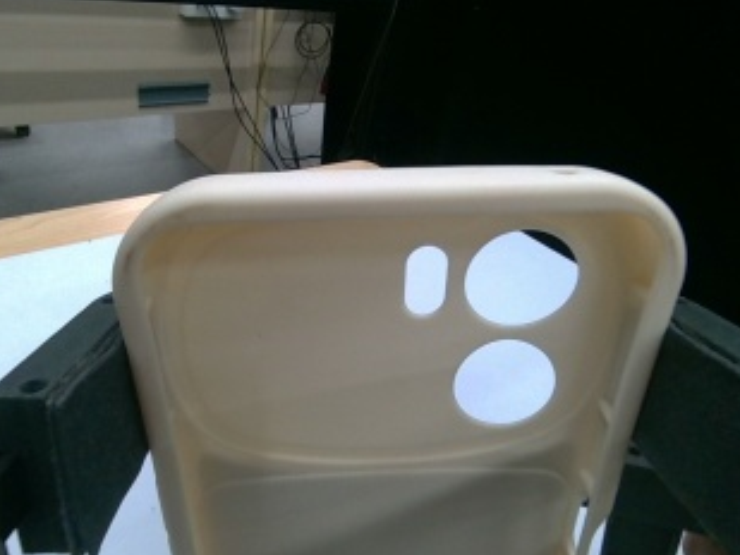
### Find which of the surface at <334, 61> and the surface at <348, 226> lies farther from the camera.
The surface at <334, 61>.

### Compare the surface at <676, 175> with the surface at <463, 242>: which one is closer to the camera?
The surface at <463, 242>.

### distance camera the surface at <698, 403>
7.5 centimetres.

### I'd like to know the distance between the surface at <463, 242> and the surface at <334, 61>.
151.9 centimetres.

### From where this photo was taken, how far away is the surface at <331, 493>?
9.2 centimetres.

